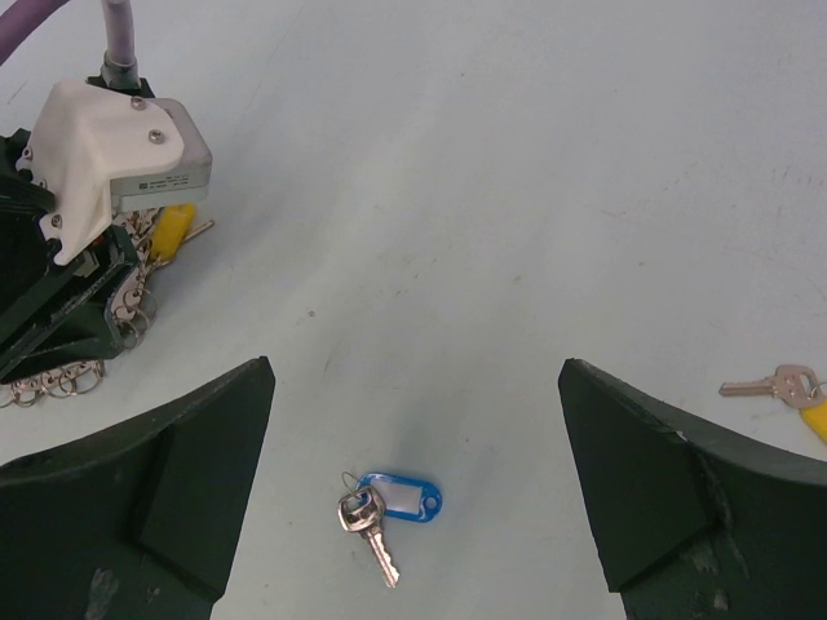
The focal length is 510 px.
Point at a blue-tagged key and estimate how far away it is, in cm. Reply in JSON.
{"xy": [411, 500], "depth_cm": 28.2}
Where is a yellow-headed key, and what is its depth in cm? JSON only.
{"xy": [176, 218], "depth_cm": 35.7}
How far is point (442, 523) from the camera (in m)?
0.28
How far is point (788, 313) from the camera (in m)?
0.30
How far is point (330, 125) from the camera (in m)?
0.38
